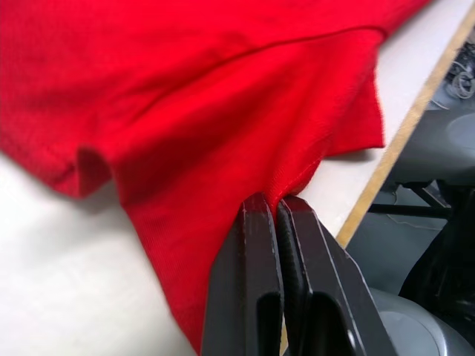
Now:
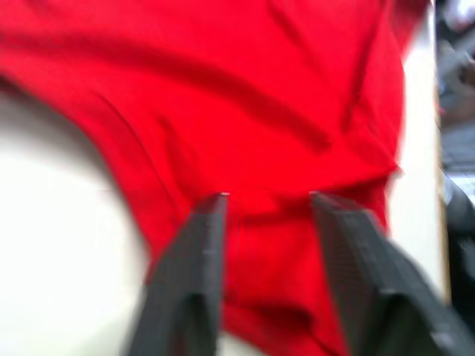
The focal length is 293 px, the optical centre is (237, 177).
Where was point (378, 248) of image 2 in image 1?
on the gripper
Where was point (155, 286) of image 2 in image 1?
on the gripper
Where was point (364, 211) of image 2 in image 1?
on the gripper
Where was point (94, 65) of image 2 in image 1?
out of view
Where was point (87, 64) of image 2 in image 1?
out of view
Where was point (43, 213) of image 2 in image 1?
out of view
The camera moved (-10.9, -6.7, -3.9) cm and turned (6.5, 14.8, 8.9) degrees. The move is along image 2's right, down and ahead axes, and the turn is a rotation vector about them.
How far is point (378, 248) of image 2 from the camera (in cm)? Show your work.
Same point in image 1: it moves with the camera, so can't triangulate
Depth ≈ 6.4 cm
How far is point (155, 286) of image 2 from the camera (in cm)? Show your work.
Same point in image 1: it moves with the camera, so can't triangulate
Depth ≈ 6.0 cm
